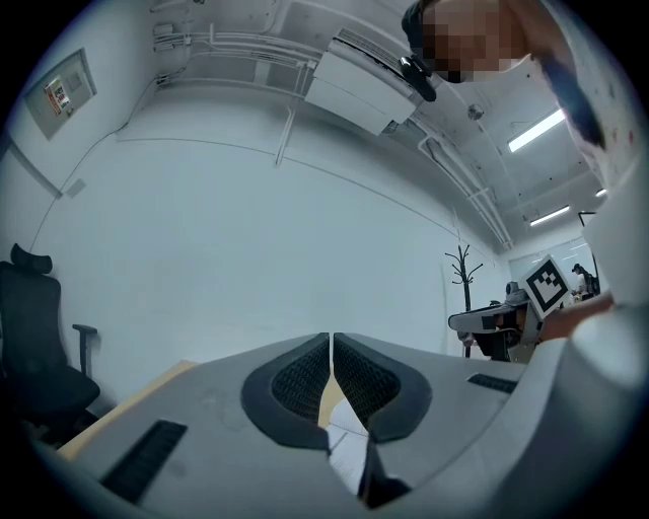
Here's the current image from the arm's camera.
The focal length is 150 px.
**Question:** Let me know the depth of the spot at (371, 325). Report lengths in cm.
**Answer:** 93.6 cm

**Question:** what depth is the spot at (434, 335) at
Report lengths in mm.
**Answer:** 1179 mm

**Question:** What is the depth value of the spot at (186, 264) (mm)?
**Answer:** 606 mm

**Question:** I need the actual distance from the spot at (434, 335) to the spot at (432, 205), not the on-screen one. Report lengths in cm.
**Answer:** 159.8 cm

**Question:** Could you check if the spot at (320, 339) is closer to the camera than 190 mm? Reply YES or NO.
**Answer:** YES

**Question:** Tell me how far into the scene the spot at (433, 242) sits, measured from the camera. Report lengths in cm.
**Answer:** 151.3 cm

